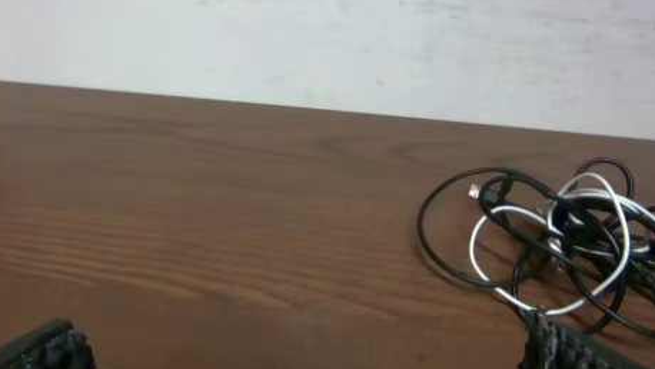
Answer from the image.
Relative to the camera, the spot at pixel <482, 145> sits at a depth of 55.0 cm.
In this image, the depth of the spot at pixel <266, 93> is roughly 61.1 cm.
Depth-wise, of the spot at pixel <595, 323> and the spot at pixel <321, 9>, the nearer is the spot at pixel <595, 323>.
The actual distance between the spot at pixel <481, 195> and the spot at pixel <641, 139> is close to 30.1 cm.
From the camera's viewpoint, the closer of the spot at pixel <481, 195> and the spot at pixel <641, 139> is the spot at pixel <481, 195>.
